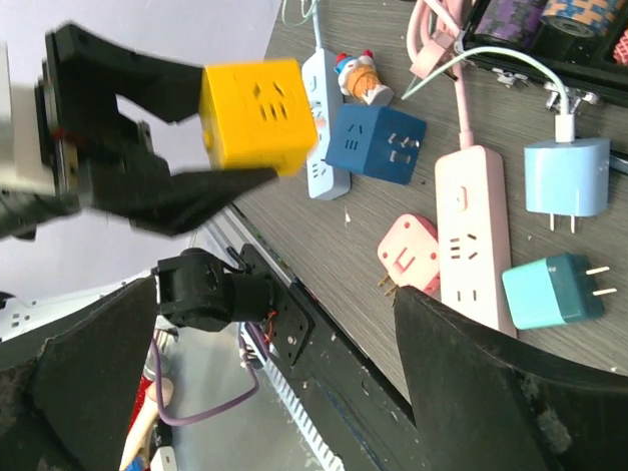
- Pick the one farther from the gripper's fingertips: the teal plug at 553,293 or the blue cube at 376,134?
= blue cube
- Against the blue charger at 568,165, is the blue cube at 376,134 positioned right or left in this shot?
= left
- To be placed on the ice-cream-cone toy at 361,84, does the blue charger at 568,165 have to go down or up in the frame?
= up
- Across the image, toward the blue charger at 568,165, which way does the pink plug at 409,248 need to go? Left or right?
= right
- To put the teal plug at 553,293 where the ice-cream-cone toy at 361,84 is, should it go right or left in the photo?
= left
